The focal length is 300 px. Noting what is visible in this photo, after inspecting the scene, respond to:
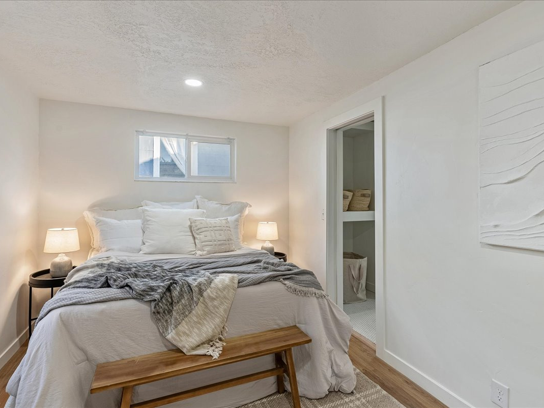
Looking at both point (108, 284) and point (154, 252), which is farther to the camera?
point (154, 252)

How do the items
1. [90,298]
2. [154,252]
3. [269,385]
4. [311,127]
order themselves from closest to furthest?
[90,298]
[269,385]
[154,252]
[311,127]

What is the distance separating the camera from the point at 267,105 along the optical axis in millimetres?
3279

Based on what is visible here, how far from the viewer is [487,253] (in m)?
1.69

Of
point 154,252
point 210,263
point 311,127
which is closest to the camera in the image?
point 210,263

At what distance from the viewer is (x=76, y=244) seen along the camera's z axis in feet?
9.57

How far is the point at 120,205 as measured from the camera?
11.3 ft

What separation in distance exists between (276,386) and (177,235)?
162cm

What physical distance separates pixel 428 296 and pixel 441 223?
528 mm

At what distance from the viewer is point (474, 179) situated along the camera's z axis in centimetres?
176

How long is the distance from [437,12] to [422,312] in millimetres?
1887

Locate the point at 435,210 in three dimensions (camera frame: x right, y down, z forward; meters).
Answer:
(1.12, 0.04, 2.02)

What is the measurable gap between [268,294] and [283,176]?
2416 millimetres

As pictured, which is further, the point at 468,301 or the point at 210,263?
the point at 210,263

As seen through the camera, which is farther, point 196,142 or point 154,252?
point 196,142

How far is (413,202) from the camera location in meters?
2.19

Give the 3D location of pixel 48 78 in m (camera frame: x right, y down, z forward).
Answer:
(-1.90, -1.07, 2.59)

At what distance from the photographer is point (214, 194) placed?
3.86m

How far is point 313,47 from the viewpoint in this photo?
2008 mm

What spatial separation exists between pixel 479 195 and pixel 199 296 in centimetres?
175

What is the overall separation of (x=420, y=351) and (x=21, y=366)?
2399 millimetres

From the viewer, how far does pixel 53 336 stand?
1.52 metres

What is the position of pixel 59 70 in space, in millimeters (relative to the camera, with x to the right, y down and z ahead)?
(-1706, -1068, 2439)
